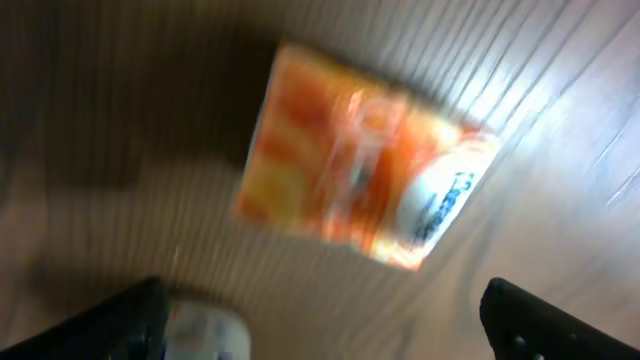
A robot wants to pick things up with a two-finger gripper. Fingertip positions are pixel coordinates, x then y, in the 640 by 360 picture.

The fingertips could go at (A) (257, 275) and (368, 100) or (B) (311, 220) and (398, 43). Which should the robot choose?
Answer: B

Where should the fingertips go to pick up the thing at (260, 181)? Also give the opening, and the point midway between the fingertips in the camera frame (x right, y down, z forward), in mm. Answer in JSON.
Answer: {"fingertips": [[284, 231], [433, 33]], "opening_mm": 88, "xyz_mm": [9, -12, 115]}

